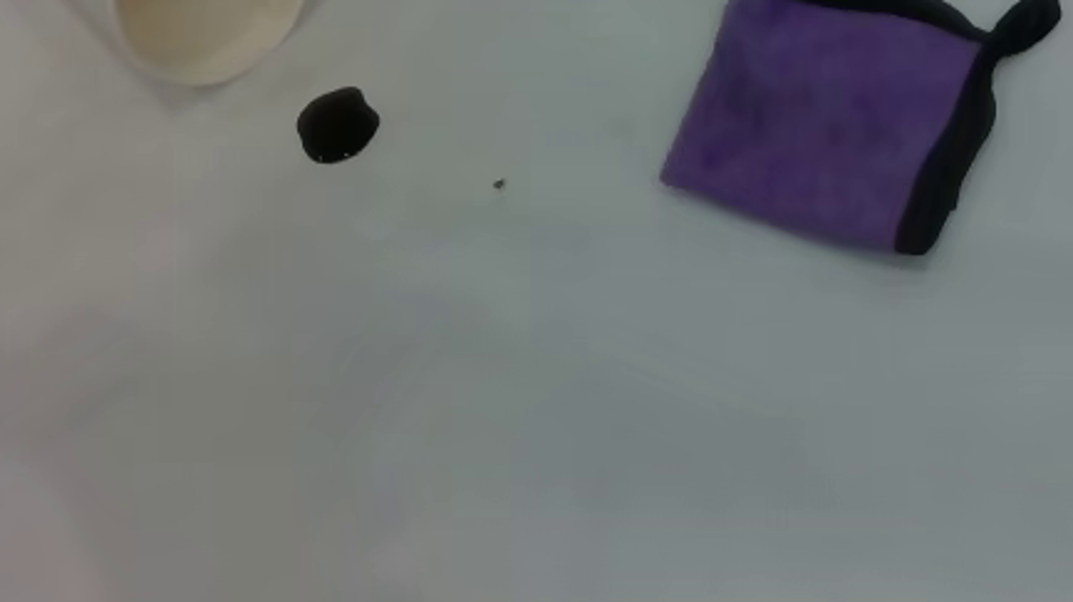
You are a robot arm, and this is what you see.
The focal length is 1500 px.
Which side edge of the image, right or left, would the stain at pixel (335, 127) reach first if pushed sideways along the shortest route out? -> left
Swinging the camera left or right would put the stain closer to the centre of view. Which is it? -> left
